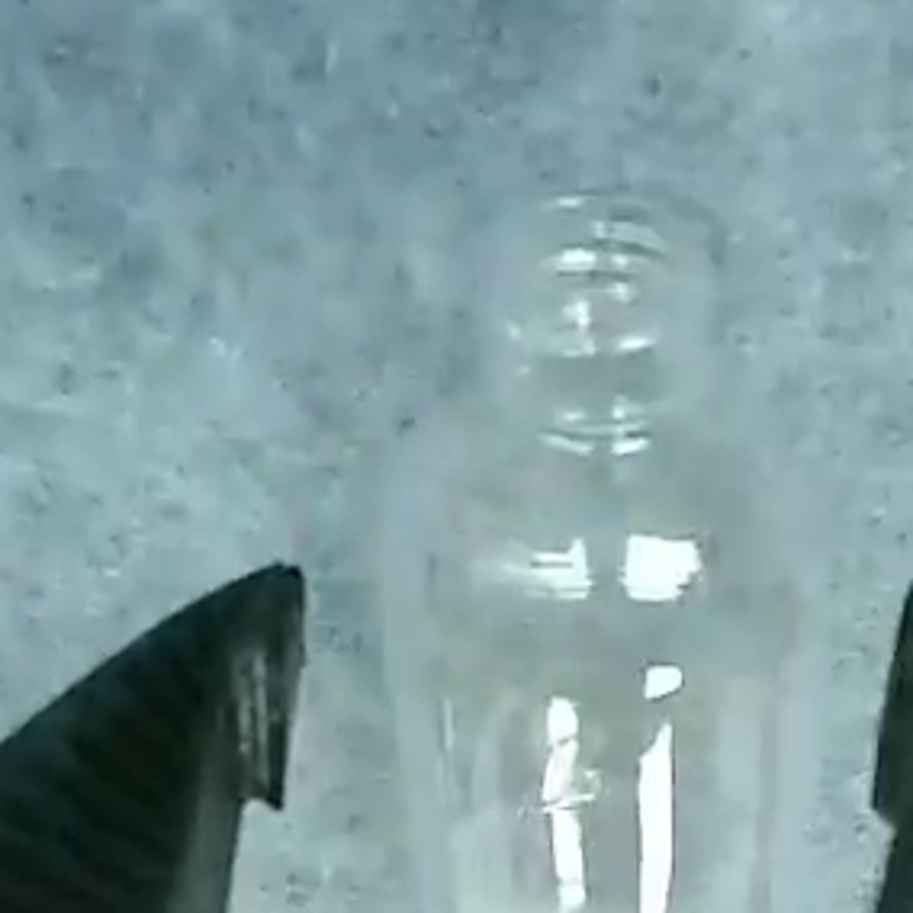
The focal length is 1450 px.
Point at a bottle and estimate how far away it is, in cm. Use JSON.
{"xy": [589, 602], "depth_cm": 15.6}
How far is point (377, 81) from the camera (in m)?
0.134
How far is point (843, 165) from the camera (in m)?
0.134
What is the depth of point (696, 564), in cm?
15.3
